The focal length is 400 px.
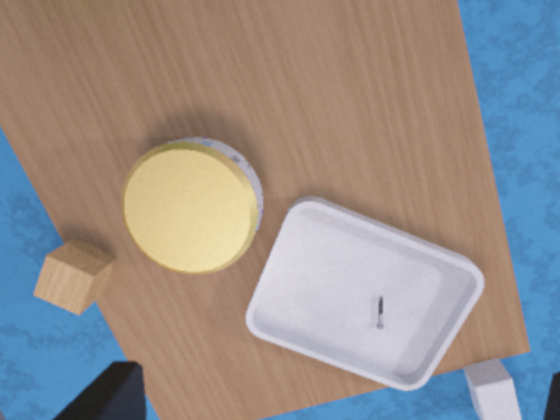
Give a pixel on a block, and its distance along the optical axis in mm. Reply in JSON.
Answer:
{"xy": [74, 276], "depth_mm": 264}

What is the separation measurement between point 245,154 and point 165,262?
0.086 metres

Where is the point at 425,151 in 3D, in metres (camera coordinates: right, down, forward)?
(0.095, -0.038, 0.254)

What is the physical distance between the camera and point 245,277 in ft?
0.953

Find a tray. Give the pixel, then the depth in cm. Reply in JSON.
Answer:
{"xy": [346, 288], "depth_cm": 28.3}

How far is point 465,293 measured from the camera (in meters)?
0.274

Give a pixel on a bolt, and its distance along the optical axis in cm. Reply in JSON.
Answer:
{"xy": [380, 313], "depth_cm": 28.2}

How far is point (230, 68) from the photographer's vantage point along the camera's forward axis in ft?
0.824

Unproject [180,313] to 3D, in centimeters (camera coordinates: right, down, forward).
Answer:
(-7.5, 7.8, 30.3)

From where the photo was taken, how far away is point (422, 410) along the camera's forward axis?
0.311m

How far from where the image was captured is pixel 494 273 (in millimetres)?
273

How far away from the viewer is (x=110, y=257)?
0.290 meters

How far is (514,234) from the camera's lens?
10.43 inches

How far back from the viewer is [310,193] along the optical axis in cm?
26.9

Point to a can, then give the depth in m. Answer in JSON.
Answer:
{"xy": [193, 205], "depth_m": 0.241}
